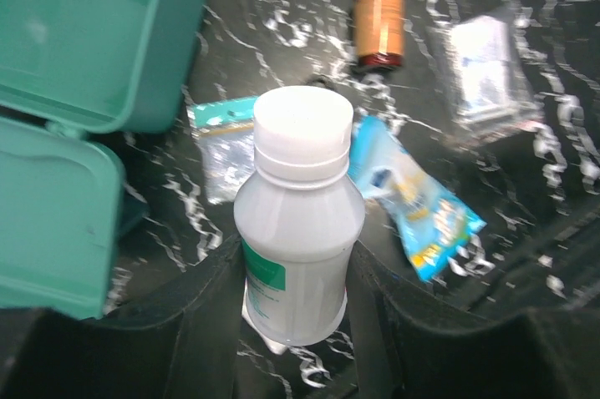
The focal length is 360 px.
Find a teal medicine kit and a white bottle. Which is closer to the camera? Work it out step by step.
Teal medicine kit: at (28, 215), depth ≈ 28.8 cm
White bottle: at (300, 207), depth ≈ 10.3 cm
Comparison: 10.3 < 28.8
Closer: white bottle
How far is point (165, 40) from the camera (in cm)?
25.9
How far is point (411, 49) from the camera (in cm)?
35.9
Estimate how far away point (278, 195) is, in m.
0.103
